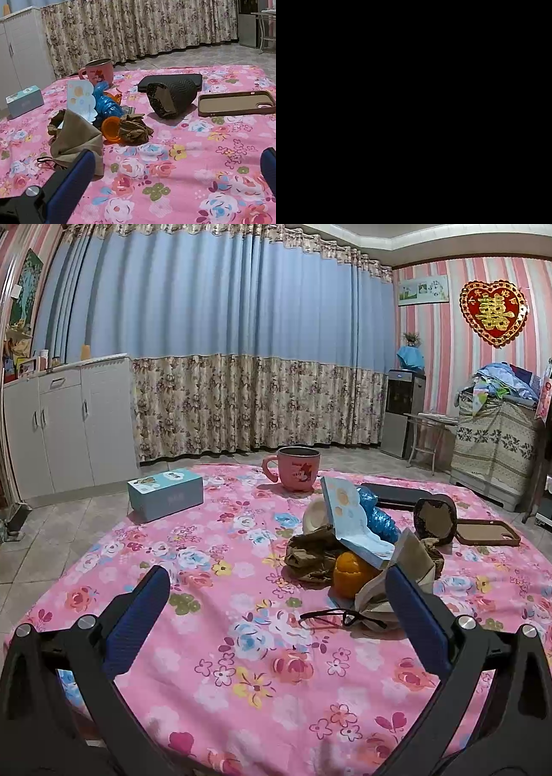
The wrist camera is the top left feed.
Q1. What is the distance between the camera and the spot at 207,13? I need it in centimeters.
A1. Roughly 251.5 cm.

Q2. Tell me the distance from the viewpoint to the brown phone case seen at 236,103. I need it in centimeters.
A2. Roughly 34.3 cm from the viewpoint.

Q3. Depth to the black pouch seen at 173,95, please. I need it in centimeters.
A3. I'd say 33.4 cm.

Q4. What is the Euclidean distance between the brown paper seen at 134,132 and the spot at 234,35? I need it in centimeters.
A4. It comes to 307.8 cm.

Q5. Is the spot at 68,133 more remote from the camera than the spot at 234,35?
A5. nope

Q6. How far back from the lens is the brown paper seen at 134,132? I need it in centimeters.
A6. Looks like 30.0 cm.

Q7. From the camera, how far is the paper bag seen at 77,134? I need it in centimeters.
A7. The paper bag seen at 77,134 sits about 26.5 cm away.

